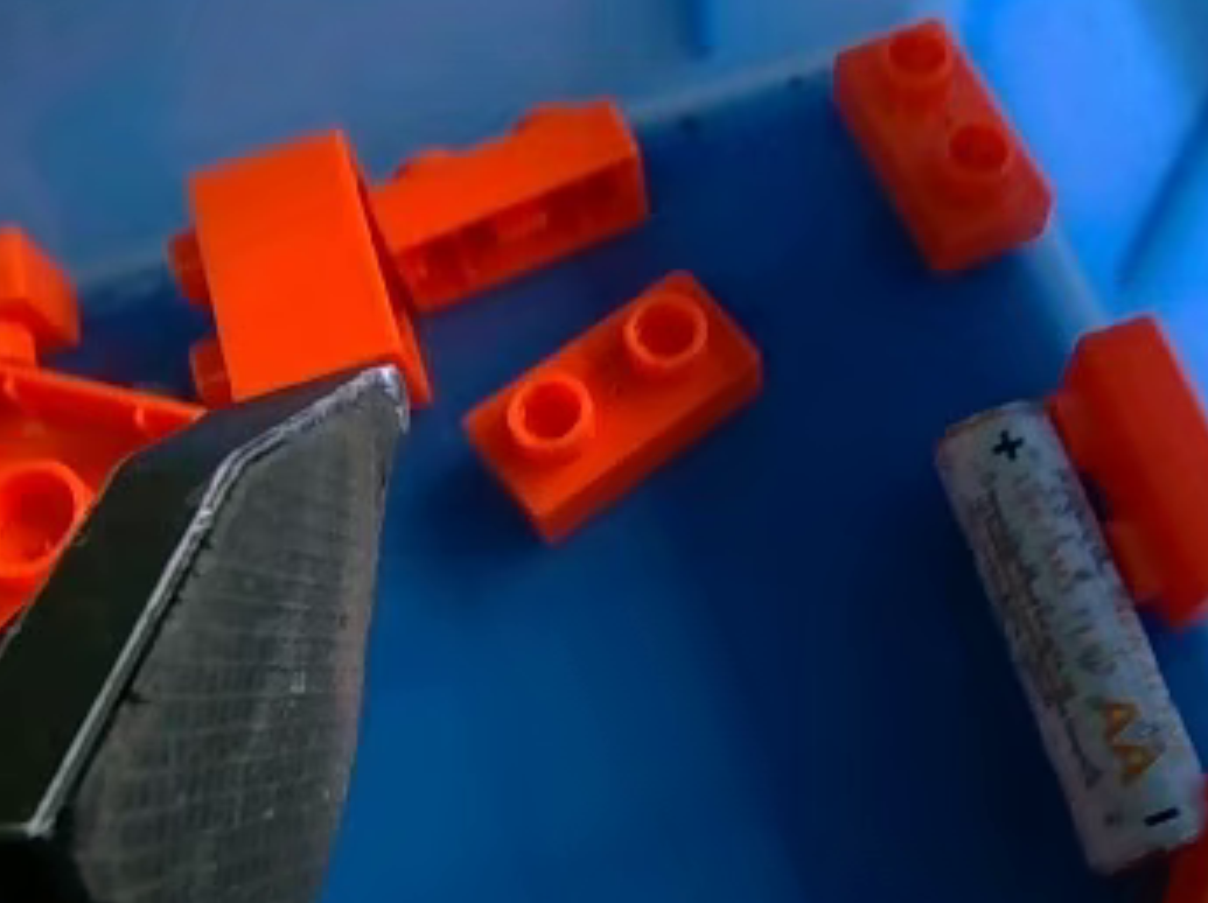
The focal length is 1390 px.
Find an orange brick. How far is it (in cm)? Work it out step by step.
Position in the image: (663, 369)
Edges: (505, 483), (731, 318)
Span in pixels = √((731 - 505)² + (483 - 318)²) = 280 px
True span ≈ 3.1 cm
Distance from the camera = focal length · true span / span in pixels = 1390 · 3.1 / 280 = 15.4 cm
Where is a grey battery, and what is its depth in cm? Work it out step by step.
Position in the image: (1108, 719)
Edges: (991, 414), (1159, 852)
Span in pixels = √((1159 - 991)² + (852 - 414)²) = 469 px
True span ≈ 4.5 cm
Distance from the camera = focal length · true span / span in pixels = 1390 · 4.5 / 469 = 13.3 cm
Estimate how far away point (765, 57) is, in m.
0.18
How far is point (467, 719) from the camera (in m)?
0.14
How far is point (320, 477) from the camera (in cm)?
8.5
